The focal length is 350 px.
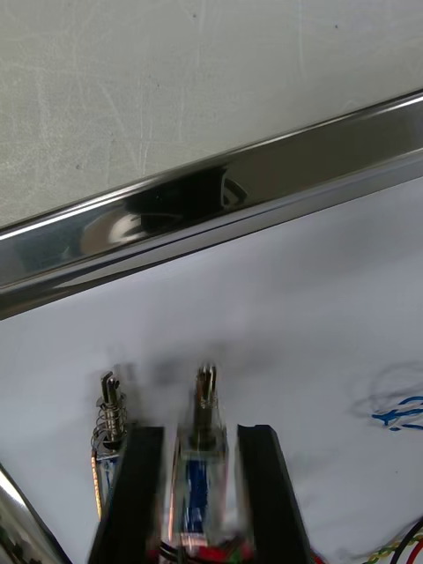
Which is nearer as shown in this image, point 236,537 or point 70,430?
point 70,430

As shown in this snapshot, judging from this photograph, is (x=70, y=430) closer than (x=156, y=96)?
No

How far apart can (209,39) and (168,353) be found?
9.1 centimetres

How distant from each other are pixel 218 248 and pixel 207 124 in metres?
0.035

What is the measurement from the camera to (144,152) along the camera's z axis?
9.6 cm

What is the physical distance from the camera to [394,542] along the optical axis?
0.491 feet

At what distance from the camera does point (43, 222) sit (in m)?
0.071

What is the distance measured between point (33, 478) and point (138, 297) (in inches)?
3.16

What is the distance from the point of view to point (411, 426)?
131 mm

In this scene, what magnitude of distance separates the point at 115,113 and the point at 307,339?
9.1 cm

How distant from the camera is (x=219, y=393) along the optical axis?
0.391ft

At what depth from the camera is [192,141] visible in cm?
9.6

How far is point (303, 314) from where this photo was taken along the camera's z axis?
0.113 meters

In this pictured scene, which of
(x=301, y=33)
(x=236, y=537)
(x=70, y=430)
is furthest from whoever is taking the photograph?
(x=236, y=537)

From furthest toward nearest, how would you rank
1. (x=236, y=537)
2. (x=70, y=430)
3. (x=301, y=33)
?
1. (x=236, y=537)
2. (x=70, y=430)
3. (x=301, y=33)

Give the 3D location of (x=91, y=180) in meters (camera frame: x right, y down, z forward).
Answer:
(-0.031, -0.026, 0.097)

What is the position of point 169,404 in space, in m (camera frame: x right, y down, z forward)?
(-0.012, 0.045, 0.119)

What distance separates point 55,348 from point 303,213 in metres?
0.087

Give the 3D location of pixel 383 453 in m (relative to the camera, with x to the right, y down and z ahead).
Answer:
(0.071, 0.070, 0.134)

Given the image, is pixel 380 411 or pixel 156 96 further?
pixel 380 411

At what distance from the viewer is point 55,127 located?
92mm

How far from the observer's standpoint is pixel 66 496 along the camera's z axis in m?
0.127
